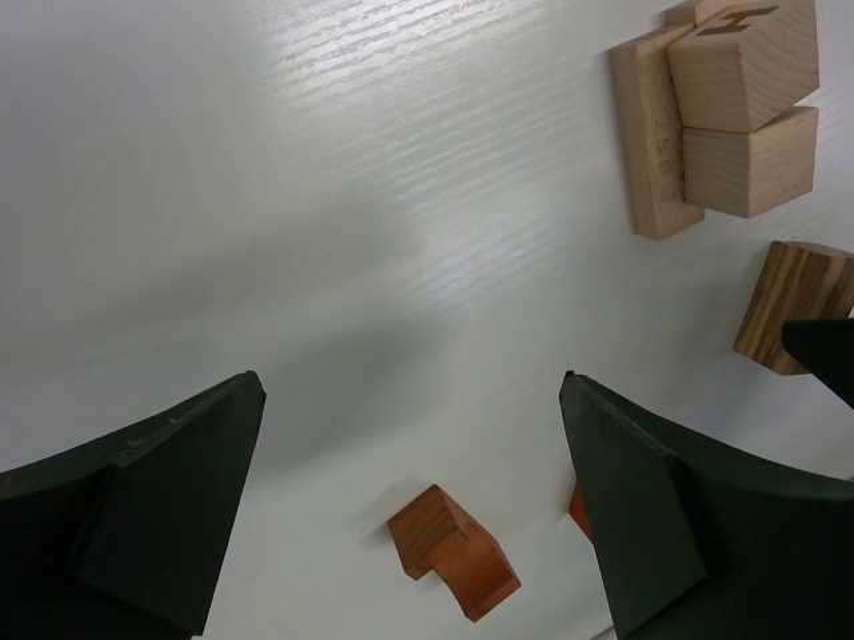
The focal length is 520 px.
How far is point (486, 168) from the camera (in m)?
0.188
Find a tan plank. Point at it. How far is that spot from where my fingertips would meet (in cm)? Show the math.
Where the fingertips would meet: at (408, 385), depth ≈ 14.9 cm
Tan plank: at (650, 123), depth ≈ 18.8 cm
Forward = object depth - fingertip depth = 18.8 - 14.9 = 3.9 cm
Right of the fingertips ≈ 8.6 cm
Down from the fingertips ≈ -9.0 cm
Straight-line distance = √(forward² + right² + down²) = √(3.9² + 8.6² + (-9.0)²) = 13.0 cm
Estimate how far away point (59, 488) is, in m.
0.070
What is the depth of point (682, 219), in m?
0.210
